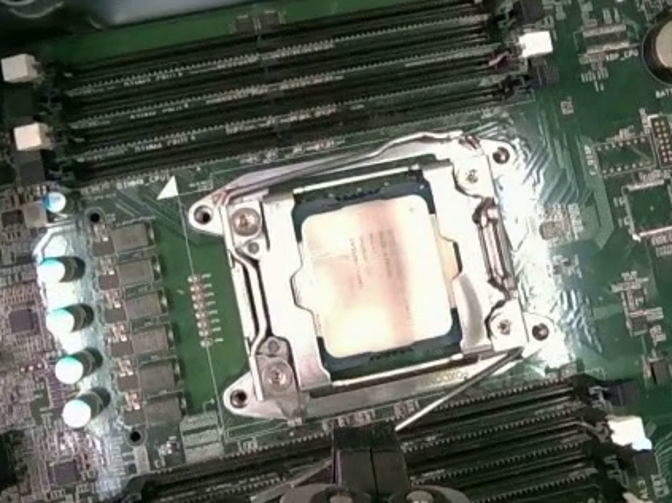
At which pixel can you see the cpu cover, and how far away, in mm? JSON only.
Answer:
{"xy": [250, 237], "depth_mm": 186}

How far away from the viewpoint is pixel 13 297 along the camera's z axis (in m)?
0.186

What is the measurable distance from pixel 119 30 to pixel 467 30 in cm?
10.8

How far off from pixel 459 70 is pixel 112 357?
13.7cm

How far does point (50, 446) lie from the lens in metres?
0.187

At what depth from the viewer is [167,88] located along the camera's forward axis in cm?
18.7

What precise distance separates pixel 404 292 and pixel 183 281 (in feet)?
0.216

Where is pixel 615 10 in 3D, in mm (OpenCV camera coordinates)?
(92, -79, 202)

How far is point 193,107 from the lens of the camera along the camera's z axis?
188mm

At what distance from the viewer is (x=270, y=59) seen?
18.8 centimetres

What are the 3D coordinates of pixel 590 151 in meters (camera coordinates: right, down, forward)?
(0.081, -0.032, 0.200)

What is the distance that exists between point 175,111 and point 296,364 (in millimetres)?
84

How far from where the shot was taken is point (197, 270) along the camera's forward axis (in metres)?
0.190

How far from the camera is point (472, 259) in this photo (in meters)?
0.190

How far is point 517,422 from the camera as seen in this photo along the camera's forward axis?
7.68 inches
